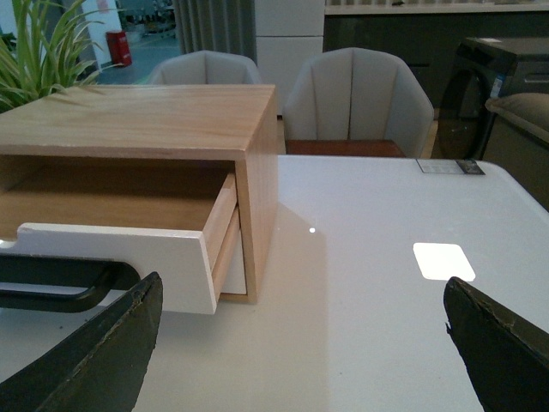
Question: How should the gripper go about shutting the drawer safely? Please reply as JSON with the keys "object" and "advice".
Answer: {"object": "drawer", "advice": "Push gently on the middle of the white front and keep it straight so it slides in without jamming."}

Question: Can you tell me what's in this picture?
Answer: A wooden box with a pulled-out, white-fronted drawer and a black handle sits on a white table, with two dark gripper fingers in front and pale chairs and a green plant behind.

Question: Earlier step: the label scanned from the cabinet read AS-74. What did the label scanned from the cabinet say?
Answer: The scanned label read AS-74.

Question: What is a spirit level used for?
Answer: A spirit level is used to check whether a surface is perfectly horizontal or vertical.

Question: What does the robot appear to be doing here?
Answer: It seems to be opening or closing the drawer of a small wooden cabinet on a table.

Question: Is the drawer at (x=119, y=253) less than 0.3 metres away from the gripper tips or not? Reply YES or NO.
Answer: YES.

